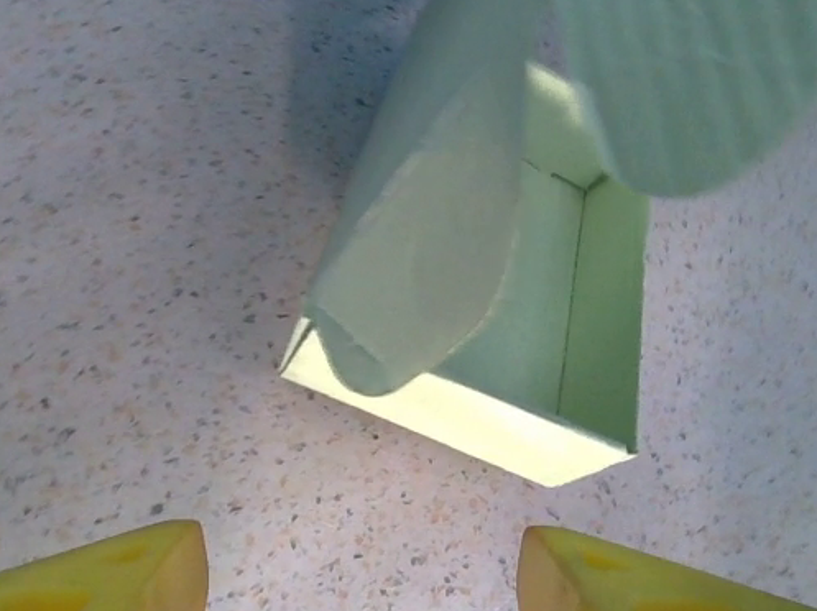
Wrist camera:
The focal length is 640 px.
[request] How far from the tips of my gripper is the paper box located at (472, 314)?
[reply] Approx. 43 mm
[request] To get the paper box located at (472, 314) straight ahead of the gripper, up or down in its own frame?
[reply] Up
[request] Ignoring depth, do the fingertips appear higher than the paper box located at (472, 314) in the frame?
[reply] No
